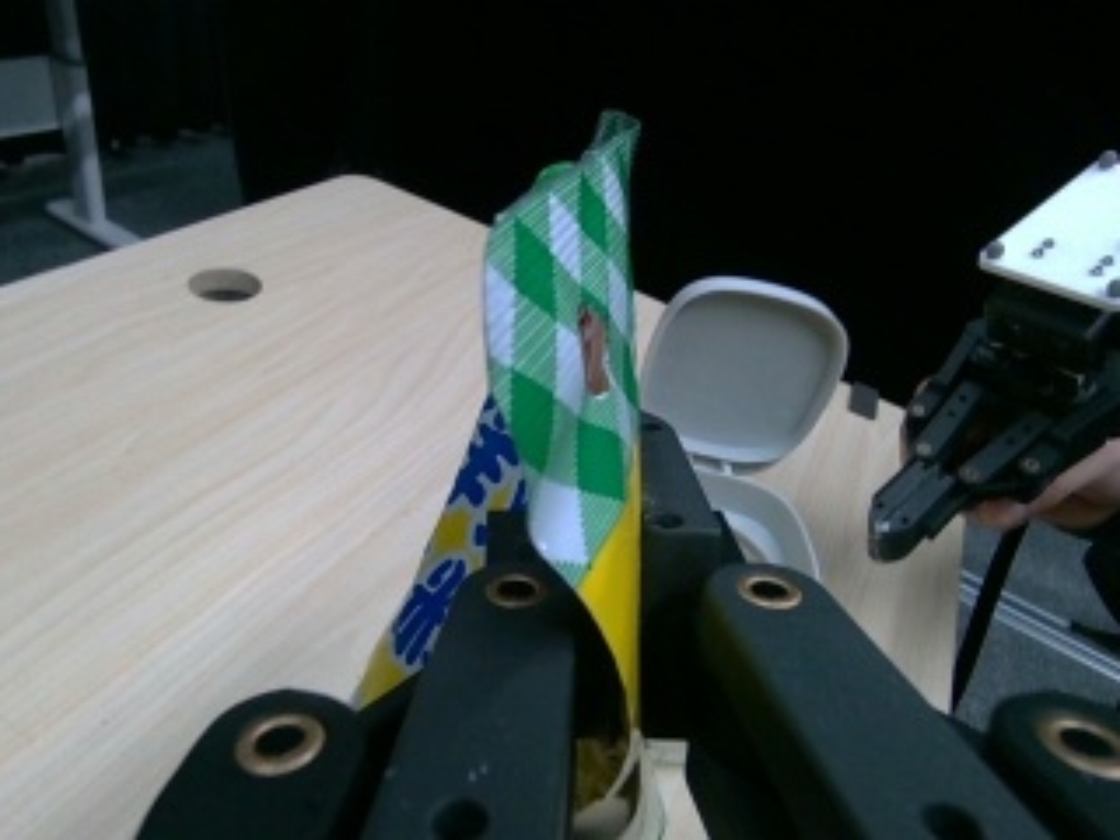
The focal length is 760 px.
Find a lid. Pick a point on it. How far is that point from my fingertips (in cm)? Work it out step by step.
Where the fingertips would meet: pixel (593, 470), depth ≈ 11.4 cm
Lid: pixel (747, 348), depth ≈ 29.8 cm
Ahead = object depth − fingertip depth = 29.8 − 11.4 = 18.4 cm
Right of the fingertips ≈ 7.6 cm
Down from the fingertips ≈ -3.6 cm
Total distance = √(ahead² + right² + down²) = √(18.4² + 7.6² + (-3.6)²) = 20.2 cm
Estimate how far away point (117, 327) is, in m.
0.479
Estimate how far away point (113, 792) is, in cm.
26.8
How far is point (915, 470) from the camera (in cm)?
32.5
